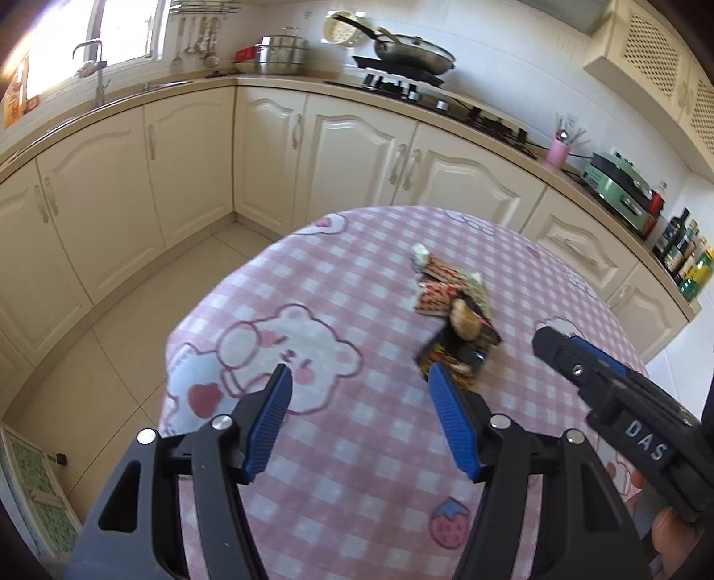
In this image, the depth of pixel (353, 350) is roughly 17.5 cm.
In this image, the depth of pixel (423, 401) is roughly 16.0 cm.
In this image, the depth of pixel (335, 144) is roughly 83.7 cm.
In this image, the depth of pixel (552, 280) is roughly 30.1 cm.
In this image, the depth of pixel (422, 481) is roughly 12.4 cm.
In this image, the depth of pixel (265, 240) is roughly 131.8 cm.
